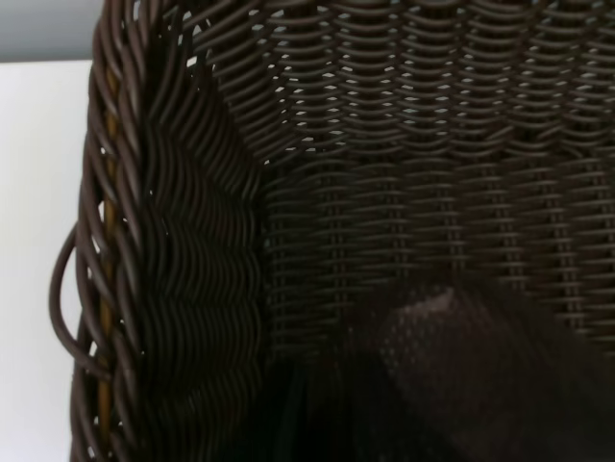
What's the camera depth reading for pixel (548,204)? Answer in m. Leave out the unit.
0.245
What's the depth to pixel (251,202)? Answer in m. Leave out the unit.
0.241
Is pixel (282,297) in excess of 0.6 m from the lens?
no
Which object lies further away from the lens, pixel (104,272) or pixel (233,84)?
pixel (233,84)
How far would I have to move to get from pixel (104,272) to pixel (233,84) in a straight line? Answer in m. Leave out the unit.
0.097
